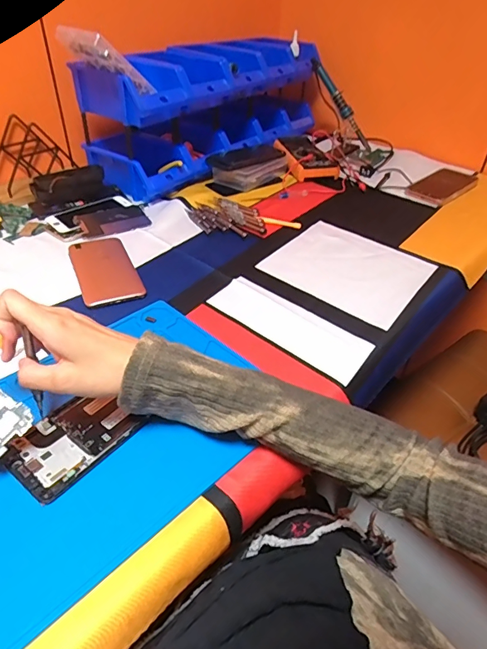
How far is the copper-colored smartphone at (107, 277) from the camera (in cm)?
58.3
